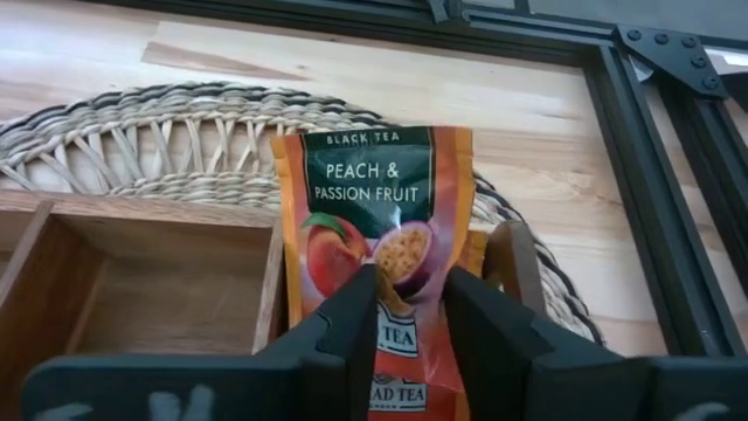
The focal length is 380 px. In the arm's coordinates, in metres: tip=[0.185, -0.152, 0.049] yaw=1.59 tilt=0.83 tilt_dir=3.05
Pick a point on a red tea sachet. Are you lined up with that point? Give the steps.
Red tea sachet: at (374, 200)
Spot straight below the gripper: (412, 277)
Gap right in the picture ≈ -0.012 m
Gap up in the picture ≈ 0.019 m
Picture right, in the arm's axes = (cos(yaw), sin(yaw)) = (cos(1.59), sin(1.59)) = (-0.019, 1.000)
Picture up, in the arm's axes = (-sin(yaw), cos(yaw)) = (-1.000, -0.019)
Move = gap right * picture right + gap up * picture up = -0.012 * (-0.019, 1.000) + 0.019 * (-1.000, -0.019) = (-0.019, -0.012) m
New position = tip + move = (0.185, -0.152) + (-0.019, -0.012) = (0.166, -0.164) m
Length of the move = sqrt((-0.019)^2 + (-0.012)^2) = 0.022 m
Lined up (within 0.02 m)? 0.022 >= 0.02, so no
